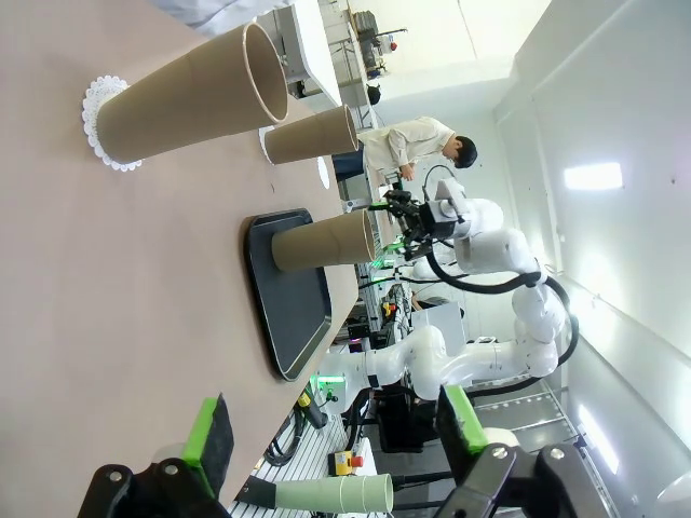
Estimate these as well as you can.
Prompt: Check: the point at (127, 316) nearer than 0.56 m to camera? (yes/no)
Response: Yes

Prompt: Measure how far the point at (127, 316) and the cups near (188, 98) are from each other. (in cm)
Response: 18.8

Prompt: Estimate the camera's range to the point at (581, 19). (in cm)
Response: 215.8

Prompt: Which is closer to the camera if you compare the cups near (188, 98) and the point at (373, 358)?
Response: cups near (188, 98)

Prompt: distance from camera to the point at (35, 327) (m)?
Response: 0.205

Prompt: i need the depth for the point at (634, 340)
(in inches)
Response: 96.4

